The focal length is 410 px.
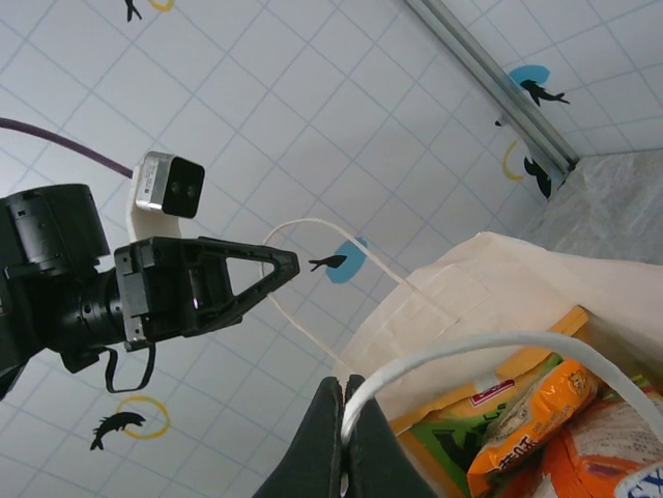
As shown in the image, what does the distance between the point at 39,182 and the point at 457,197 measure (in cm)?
62.1

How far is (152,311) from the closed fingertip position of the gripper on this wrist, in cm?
19.4

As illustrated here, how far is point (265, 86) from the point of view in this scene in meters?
0.59

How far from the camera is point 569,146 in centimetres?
69.1

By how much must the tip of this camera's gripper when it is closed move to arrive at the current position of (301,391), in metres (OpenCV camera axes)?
(-0.057, 0.199, 0.573)

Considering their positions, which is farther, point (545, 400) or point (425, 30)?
point (425, 30)

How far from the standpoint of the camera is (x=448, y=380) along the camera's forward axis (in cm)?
29.0

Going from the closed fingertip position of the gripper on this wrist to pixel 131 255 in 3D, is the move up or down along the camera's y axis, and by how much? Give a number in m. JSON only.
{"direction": "up", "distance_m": 0.031}

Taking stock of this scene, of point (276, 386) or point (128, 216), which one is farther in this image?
point (276, 386)

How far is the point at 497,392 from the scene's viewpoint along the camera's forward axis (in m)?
0.27

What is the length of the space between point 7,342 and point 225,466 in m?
0.49

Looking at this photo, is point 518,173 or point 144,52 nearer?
point 144,52

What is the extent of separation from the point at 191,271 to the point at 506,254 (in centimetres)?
20.5

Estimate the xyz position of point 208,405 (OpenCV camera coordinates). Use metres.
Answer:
(-0.199, 0.244, 0.633)

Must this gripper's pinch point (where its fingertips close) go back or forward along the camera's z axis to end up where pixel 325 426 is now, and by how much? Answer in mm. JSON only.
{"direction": "back", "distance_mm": 26}

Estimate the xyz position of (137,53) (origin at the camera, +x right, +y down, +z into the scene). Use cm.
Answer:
(-26.8, -26.5, 54.2)

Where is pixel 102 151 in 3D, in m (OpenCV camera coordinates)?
(-0.319, -0.133, 0.549)

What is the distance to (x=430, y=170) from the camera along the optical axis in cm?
67.0

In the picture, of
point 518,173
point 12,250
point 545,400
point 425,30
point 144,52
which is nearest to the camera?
point 545,400

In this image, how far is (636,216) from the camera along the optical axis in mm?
499

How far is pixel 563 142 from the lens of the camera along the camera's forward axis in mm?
688

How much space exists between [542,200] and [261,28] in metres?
0.55

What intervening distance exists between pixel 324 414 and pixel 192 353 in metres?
0.60

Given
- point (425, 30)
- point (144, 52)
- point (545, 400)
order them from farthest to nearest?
1. point (425, 30)
2. point (144, 52)
3. point (545, 400)

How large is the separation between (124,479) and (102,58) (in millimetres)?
614

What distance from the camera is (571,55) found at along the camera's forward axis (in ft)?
1.74

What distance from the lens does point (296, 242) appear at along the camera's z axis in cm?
63.3
